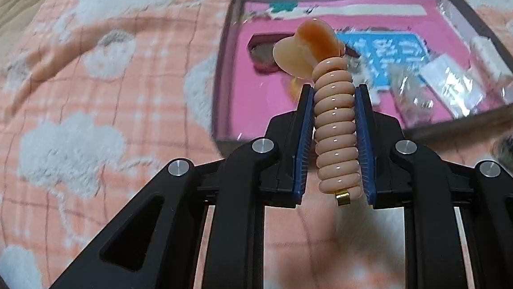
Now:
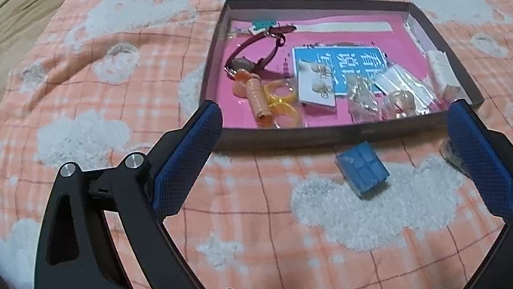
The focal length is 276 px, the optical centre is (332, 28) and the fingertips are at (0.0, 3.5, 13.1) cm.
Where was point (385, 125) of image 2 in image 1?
[444, 125]
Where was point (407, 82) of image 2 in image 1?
[455, 73]
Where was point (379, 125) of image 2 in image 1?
[438, 124]
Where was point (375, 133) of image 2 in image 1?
[431, 135]
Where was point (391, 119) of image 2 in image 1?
[450, 117]
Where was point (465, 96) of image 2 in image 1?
out of view
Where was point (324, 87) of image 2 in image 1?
[363, 81]
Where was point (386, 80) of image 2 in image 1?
[433, 71]
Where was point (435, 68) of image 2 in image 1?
[484, 56]
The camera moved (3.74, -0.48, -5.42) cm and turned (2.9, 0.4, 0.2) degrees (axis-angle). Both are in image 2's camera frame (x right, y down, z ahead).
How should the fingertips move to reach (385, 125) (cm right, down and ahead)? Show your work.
In image 1: (444, 125)
Lens distortion: too large to triangulate
Depth ≈ 24.6 cm
Right of the camera ≈ 5.0 cm
Down from the camera ≈ 9.2 cm
Offset = (right, down, depth) - fingertips = (5.0, 9.2, 24.6) - (0.0, 3.5, 13.1) = (5.0, 5.7, 11.5) cm
Would closing now pinch that exact spot? no
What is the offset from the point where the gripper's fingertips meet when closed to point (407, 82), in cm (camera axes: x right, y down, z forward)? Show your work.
In image 1: (455, 73)
Lens distortion: too large to triangulate
Depth ≈ 31.3 cm
Right of the camera ≈ 8.8 cm
Down from the camera ≈ 6.4 cm
Offset = (right, down, depth) - fingertips = (8.8, 6.4, 31.3) - (0.0, 3.5, 13.1) = (8.8, 2.9, 18.2) cm
Would closing now pinch that exact spot? no
